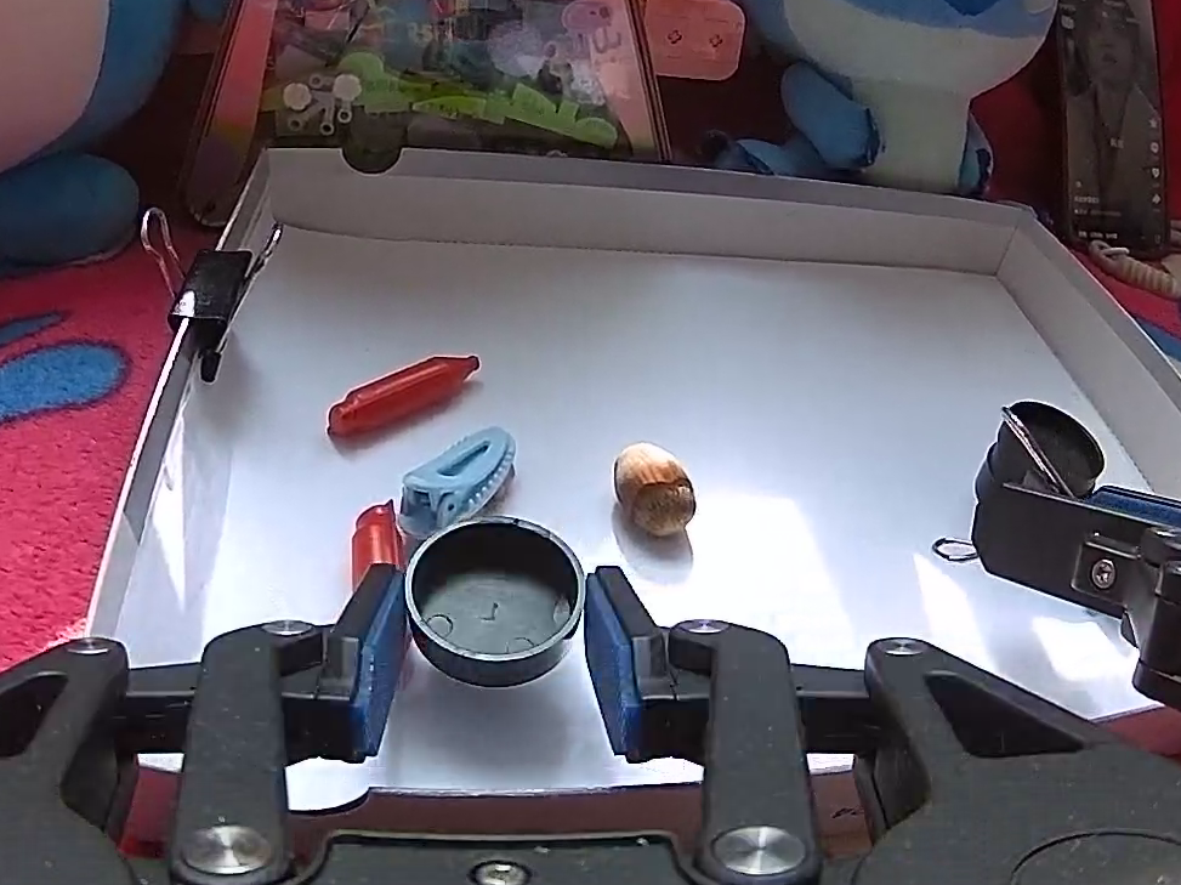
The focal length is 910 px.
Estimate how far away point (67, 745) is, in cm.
7.2
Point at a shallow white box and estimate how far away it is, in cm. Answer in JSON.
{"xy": [824, 351], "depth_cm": 28.3}
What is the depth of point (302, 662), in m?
0.10
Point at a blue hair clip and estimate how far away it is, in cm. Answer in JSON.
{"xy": [454, 487], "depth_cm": 20.0}
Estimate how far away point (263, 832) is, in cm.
6.2
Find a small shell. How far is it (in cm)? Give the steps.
Position in the image: (649, 482)
Edge pixels: (631, 446), (675, 533)
Apparent size = √((675 - 631)² + (533 - 446)²) = 97 px
Actual size ≈ 2.3 cm
Depth = focal length · actual size / apparent size = 910 · 2.3 / 97 = 21.6 cm
